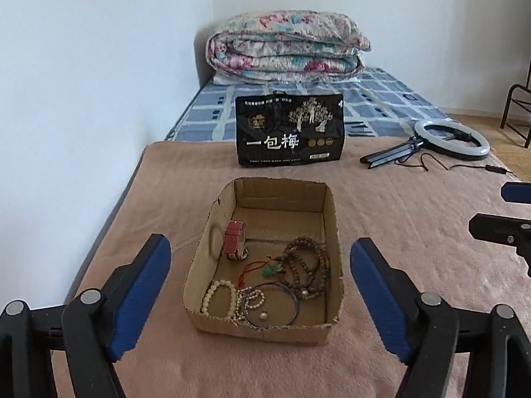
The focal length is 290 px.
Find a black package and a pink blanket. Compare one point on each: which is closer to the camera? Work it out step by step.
Black package: at (278, 127), depth ≈ 58.9 cm
Pink blanket: at (200, 392), depth ≈ 23.2 cm
Depths: 23.2 < 58.9
Answer: pink blanket
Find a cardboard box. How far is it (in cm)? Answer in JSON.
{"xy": [278, 212], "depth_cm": 48.3}
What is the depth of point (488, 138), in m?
1.419
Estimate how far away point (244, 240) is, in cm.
41.1
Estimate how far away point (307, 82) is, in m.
1.240
